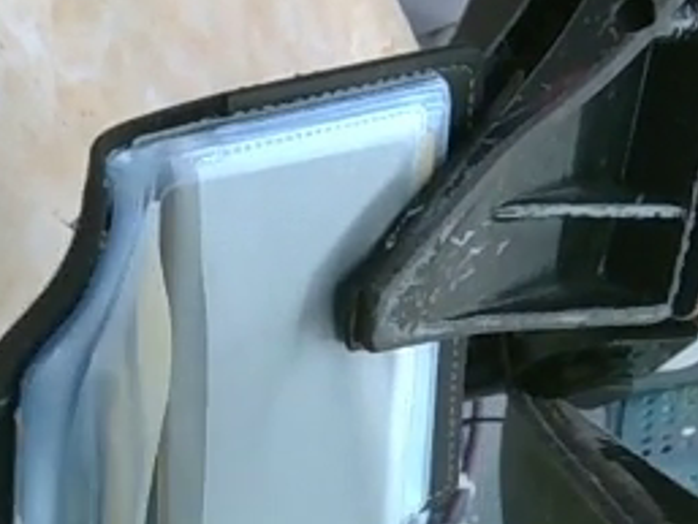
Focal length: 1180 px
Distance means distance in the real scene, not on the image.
Pixel x=134, y=142 lies at a distance from pixel x=150, y=4 of about 331 mm.
Going straight from pixel x=452, y=104 to pixel x=688, y=191 covers 55 mm.
The distance between the lens and pixel x=104, y=308 is 156 mm.
